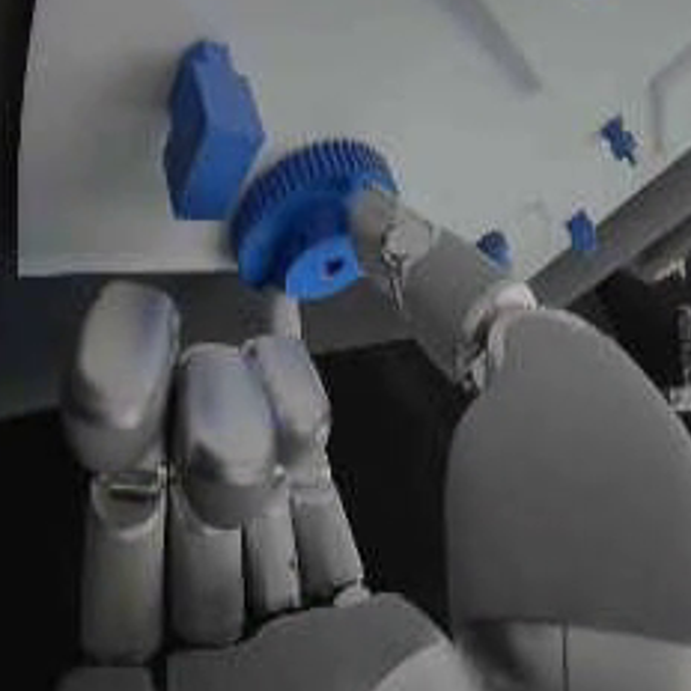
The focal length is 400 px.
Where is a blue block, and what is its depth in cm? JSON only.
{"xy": [215, 138], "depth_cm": 6.5}
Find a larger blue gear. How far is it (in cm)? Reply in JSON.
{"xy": [290, 227], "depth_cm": 12.7}
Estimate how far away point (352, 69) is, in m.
0.098
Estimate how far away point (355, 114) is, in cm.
11.3
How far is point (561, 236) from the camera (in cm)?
31.3
